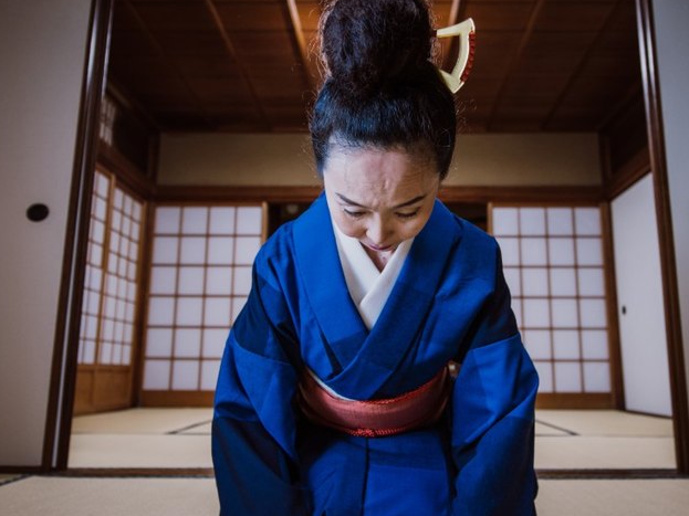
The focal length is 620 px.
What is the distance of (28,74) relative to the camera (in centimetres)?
273

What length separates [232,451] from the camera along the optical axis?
3.79 feet

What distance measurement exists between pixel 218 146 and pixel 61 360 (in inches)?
171

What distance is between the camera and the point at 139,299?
6.43 meters

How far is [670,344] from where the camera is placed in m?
2.39

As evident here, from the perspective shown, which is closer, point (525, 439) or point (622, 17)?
point (525, 439)

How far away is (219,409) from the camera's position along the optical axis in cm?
118

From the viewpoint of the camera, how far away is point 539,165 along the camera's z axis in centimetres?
631

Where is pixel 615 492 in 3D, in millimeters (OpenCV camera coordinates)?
(882, 762, 1955)

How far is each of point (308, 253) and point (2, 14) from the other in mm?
2351

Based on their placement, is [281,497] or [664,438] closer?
[281,497]

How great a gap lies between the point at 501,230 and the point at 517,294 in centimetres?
68

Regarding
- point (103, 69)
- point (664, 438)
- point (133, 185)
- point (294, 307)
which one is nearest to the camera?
point (294, 307)

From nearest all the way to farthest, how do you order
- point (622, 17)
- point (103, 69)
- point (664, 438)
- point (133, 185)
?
point (103, 69)
point (664, 438)
point (622, 17)
point (133, 185)

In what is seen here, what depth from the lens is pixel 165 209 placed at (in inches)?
260

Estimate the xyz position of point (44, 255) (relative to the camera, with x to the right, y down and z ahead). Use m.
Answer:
(-1.19, -0.01, 2.56)

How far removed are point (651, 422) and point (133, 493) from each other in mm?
4002

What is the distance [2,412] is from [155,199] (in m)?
4.33

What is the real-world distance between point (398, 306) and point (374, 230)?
17cm

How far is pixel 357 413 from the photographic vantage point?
48.0 inches

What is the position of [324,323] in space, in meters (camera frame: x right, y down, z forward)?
(-0.04, 0.12, 1.17)

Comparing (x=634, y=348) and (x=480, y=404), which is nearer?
(x=480, y=404)

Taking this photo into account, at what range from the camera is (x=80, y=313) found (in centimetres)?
258
